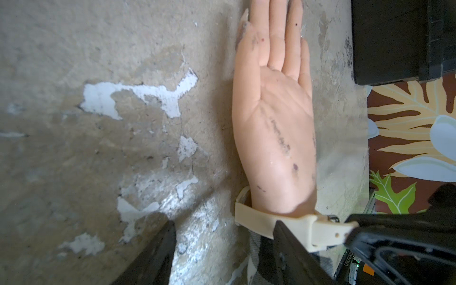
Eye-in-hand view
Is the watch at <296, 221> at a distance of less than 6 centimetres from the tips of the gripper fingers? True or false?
True
